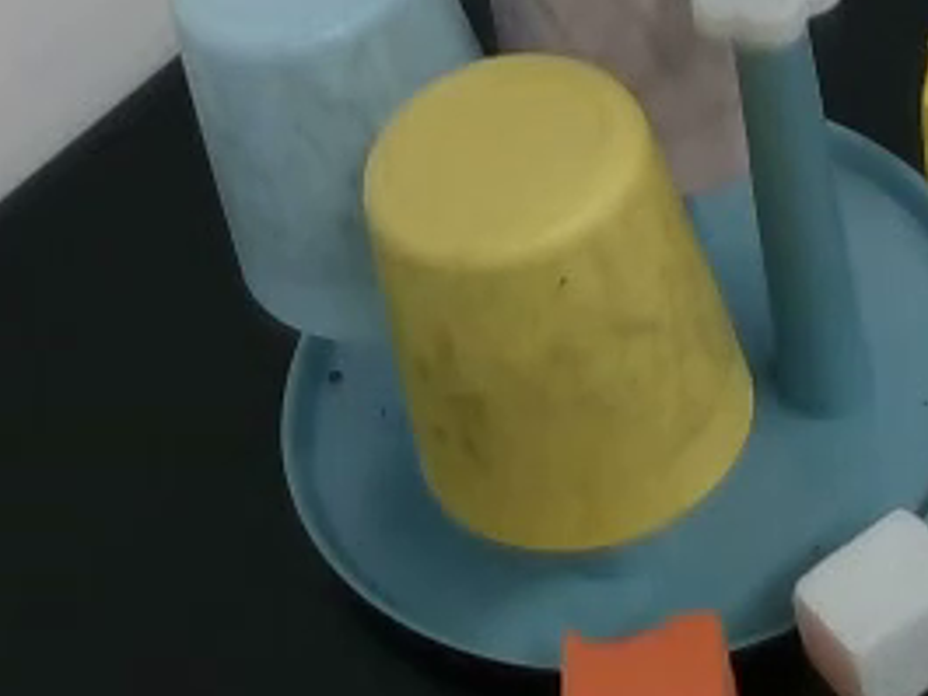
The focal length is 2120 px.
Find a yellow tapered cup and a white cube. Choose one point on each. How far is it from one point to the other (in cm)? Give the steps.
Yellow tapered cup: pixel (579, 389), depth: about 46.3 cm
White cube: pixel (891, 603), depth: about 49.9 cm
Offset in the image plane: about 8.6 cm
Depth offset = 49.9 - 46.3 = 3.6 cm
Distance = sqrt(offset in the image plane^2 + depth offset^2) = sqrt(8.6^2 + 3.6^2) = 9.3 cm
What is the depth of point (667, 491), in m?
0.488
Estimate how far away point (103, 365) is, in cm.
61.9
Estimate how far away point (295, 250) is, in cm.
51.2
